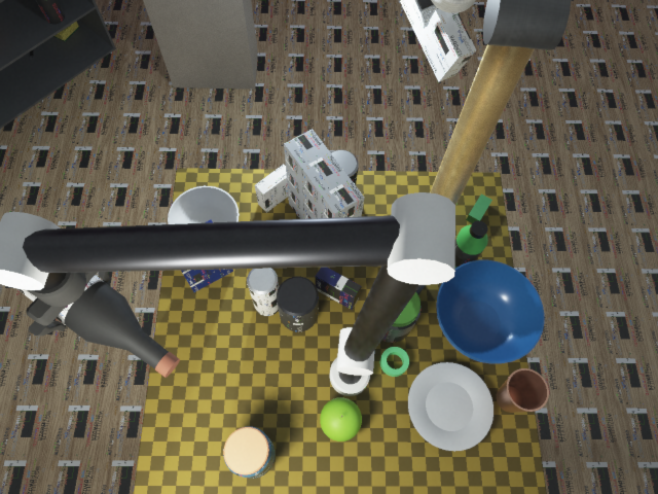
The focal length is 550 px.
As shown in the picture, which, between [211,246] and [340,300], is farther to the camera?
[340,300]

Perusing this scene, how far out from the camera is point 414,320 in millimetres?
970

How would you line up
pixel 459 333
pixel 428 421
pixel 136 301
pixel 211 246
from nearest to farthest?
pixel 211 246 < pixel 428 421 < pixel 459 333 < pixel 136 301

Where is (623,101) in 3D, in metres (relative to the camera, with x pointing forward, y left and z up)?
(2.248, -1.196, 0.591)

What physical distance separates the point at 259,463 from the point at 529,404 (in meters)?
0.477

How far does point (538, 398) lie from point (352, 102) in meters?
1.539

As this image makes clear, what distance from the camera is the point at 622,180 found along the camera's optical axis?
2.094m

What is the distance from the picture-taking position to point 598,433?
1.716 metres

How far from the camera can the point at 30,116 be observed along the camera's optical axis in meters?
2.147

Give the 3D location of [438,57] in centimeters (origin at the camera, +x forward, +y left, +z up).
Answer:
(99.7, -19.7, 34.2)

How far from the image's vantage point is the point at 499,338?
1053mm

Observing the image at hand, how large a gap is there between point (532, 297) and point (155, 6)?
154.6cm

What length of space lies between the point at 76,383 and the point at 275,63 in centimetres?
142.5

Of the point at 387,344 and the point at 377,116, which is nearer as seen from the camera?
the point at 387,344

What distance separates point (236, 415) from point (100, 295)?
0.372 m

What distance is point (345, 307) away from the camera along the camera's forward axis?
1077mm

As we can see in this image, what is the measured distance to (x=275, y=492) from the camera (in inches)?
37.00

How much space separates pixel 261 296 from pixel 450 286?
0.364 meters

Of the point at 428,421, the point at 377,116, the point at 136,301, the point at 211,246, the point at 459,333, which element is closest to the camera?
the point at 211,246

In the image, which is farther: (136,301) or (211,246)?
(136,301)

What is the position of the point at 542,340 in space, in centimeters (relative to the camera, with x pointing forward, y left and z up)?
(183.3, -70.7, -30.8)

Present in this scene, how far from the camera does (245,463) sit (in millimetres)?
845

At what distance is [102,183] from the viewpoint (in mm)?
2034
